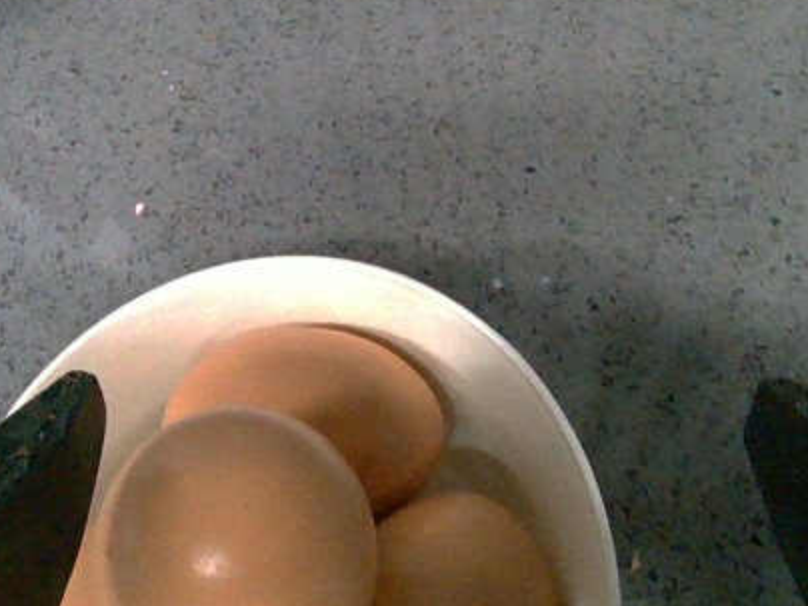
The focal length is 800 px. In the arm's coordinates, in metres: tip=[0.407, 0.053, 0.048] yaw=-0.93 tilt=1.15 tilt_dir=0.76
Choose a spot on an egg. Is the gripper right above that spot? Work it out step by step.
Egg: pixel (333, 379)
Spot straight below the gripper: (454, 508)
Offset right in the picture ≈ -0.021 m
Offset up in the picture ≈ 0.023 m
Picture right, in the arm's axes = (cos(yaw), sin(yaw)) = (cos(-0.93), sin(-0.93)) = (0.598, -0.802)
Picture up, in the arm's axes = (-sin(yaw), cos(yaw)) = (0.802, 0.598)
Move = offset right · picture right + offset up · picture up = -0.021 · (0.598, -0.802) + 0.023 · (0.802, 0.598) = (0.006, 0.031) m
New position = tip + move = (0.407, 0.053) + (0.006, 0.031) = (0.413, 0.084) m
Distance to move = √(0.006² + 0.031²) = 0.032 m
Lined up (within 0.02 m)? 0.032 ≥ 0.02, so no
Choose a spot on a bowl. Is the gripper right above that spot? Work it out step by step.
Bowl: pixel (515, 451)
Spot straight below the gripper: (454, 508)
Offset right in the picture ≈ 0.011 m
Offset up in the picture ≈ 0.010 m
Picture right, in the arm's axes = (cos(yaw), sin(yaw)) = (cos(-0.93), sin(-0.93)) = (0.598, -0.802)
Picture up, in the arm's axes = (-sin(yaw), cos(yaw)) = (0.802, 0.598)
Move = offset right · picture right + offset up · picture up = 0.011 · (0.598, -0.802) + 0.010 · (0.802, 0.598) = (0.015, -0.003) m
New position = tip + move = (0.407, 0.053) + (0.015, -0.003) = (0.422, 0.050) m
Distance to move = √(0.015² + (-0.003)²) = 0.015 m
Lined up (within 0.02 m)? 0.015 < 0.02, so yes
